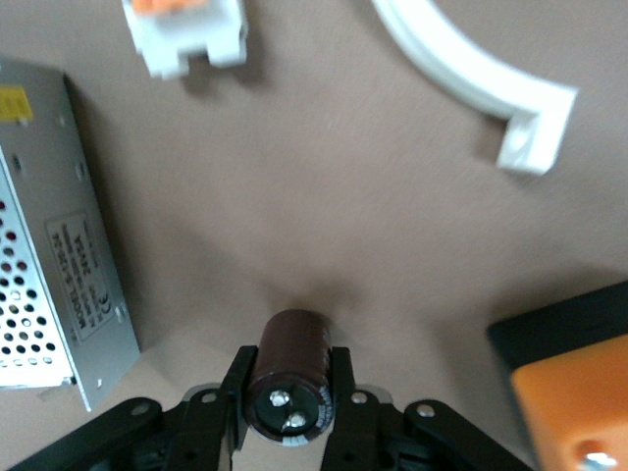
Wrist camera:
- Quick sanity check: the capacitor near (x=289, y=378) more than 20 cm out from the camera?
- No
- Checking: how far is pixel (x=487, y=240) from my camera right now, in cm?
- 15.5 cm
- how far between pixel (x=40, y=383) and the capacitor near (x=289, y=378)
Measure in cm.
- 9.6 cm
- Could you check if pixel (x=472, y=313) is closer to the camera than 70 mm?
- No
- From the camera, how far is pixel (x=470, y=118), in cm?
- 14.2 cm
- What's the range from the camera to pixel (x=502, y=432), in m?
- 0.180 m
